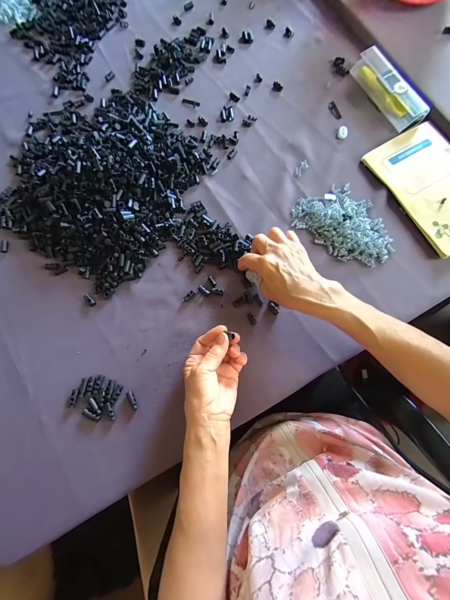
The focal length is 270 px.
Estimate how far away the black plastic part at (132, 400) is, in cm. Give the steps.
Endpoints: (128, 391), (136, 411)
True size ≈ 2.8 cm
Size in the image = √((136 - 128)² + (411 - 391)²) = 22 px
Depth = focal length × true size / size in the image = 270 × 2.8 / 22 = 34.4 cm
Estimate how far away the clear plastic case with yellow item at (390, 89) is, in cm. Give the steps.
Endpoints: (360, 53), (421, 121)
True size ≈ 15.6 cm
Size in the image = √((421 - 360)² + (121 - 53)²) = 91 px
Depth = focal length × true size / size in the image = 270 × 15.6 / 91 = 46.3 cm
